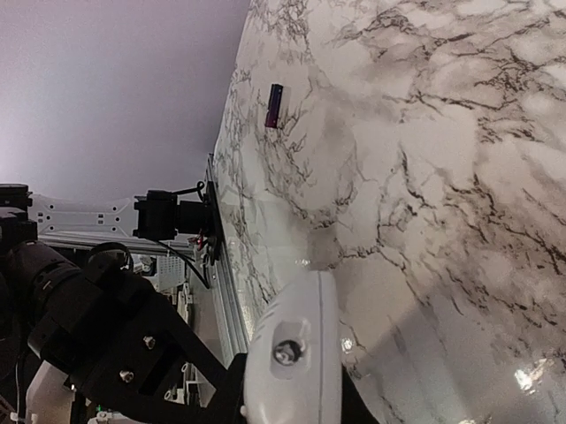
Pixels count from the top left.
<question>Can you tell how far the spot at (121, 277) is from the camera? Reply in plain English.</question>
<answer>That's 136 millimeters.</answer>
<question>Can you tell how far the spot at (70, 154) is from the camera? Reply in plain English.</question>
<answer>That's 631 millimeters.</answer>
<question>Can you tell how far the spot at (24, 299) is from the camera? Reply in plain English.</question>
<answer>That's 139 millimeters.</answer>
<question>Can you tell how far the spot at (136, 151) is from the camera? Reply in plain English.</question>
<answer>That's 681 millimeters.</answer>
<question>Can you tell how far the spot at (77, 73) is from the camera? Reply in plain English.</question>
<answer>That's 531 millimeters.</answer>
<question>Can you tell how far the spot at (333, 60) is from the camera? Reply in plain English.</question>
<answer>That's 187 millimeters.</answer>
<question>Can you tell how far the spot at (293, 122) is from the camera? Reply in plain English.</question>
<answer>Approximately 247 millimeters.</answer>
